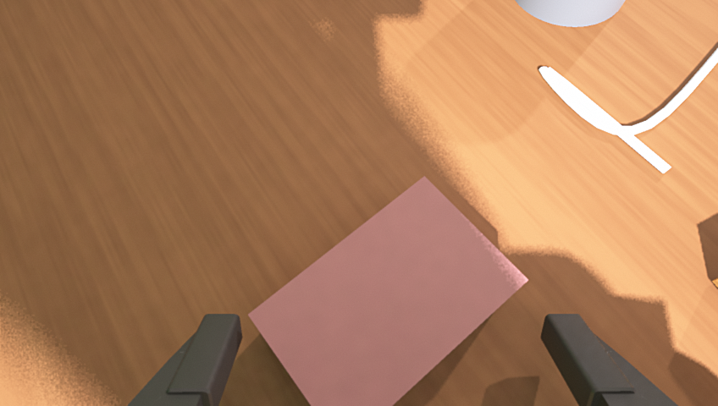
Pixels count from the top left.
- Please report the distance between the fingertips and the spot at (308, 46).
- 5 in.
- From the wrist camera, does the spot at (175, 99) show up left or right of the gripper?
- Left.
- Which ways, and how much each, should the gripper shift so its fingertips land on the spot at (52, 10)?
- Left: 6 in; up: 3 in; forward: 5 in.
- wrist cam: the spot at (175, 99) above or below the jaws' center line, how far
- Up: 2 in.
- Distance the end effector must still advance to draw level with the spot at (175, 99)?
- 3 in.
